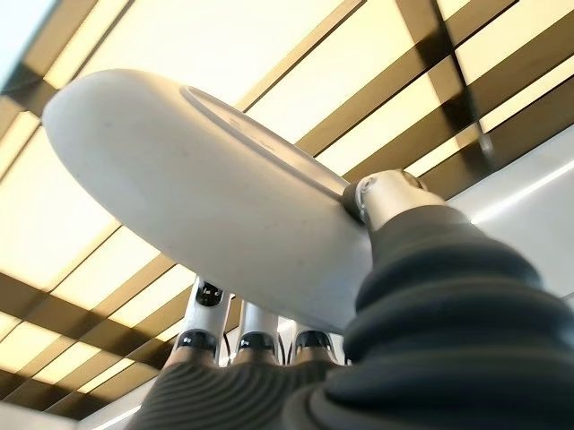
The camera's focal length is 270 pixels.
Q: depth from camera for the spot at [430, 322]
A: 0.046 meters
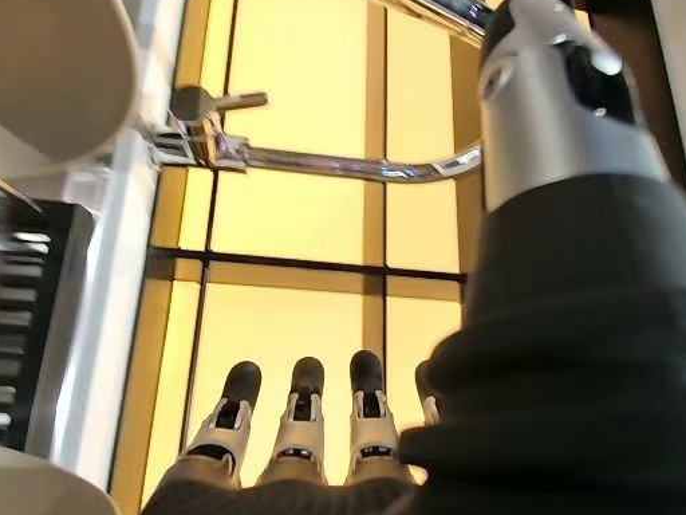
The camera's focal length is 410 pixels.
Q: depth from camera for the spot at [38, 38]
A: 0.139 meters
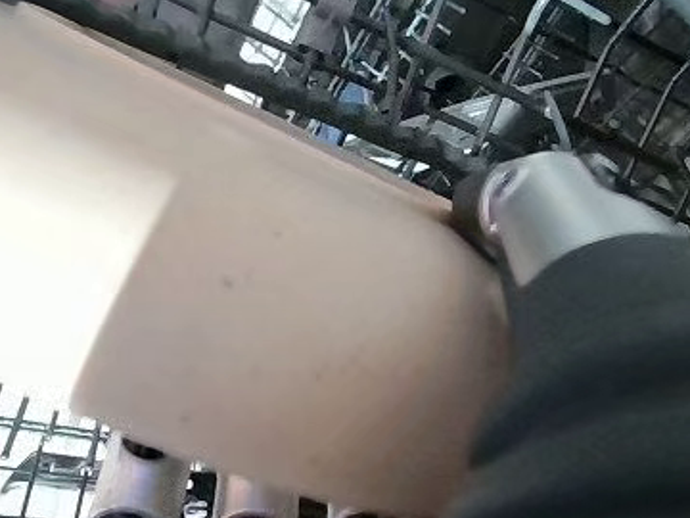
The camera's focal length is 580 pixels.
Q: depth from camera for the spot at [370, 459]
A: 0.085 meters
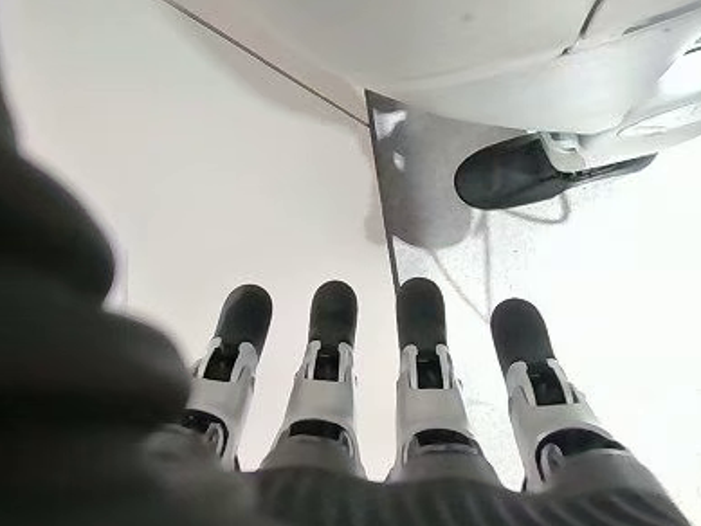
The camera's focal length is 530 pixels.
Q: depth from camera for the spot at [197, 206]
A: 0.267 meters
